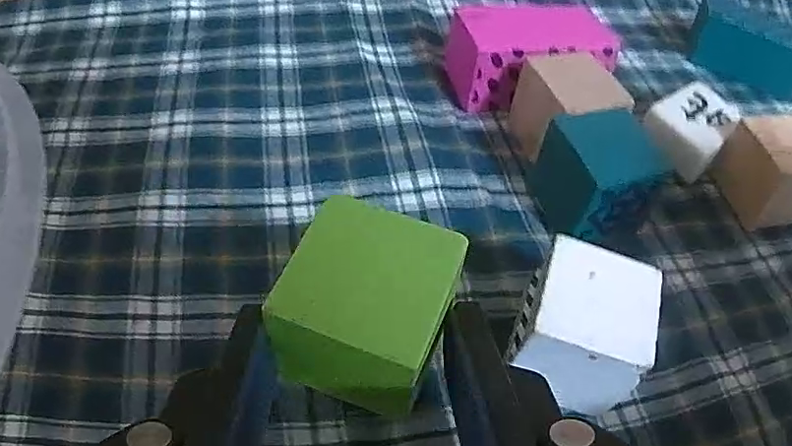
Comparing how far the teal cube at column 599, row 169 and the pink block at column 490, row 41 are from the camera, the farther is the pink block.
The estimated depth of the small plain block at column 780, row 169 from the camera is 17 centimeters.
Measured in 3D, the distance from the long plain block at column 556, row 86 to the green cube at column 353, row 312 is 11 centimeters.
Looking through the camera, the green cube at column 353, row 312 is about 11 centimeters away.
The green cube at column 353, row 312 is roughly 3 centimeters across.
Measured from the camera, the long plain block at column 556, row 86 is 19 centimeters away.
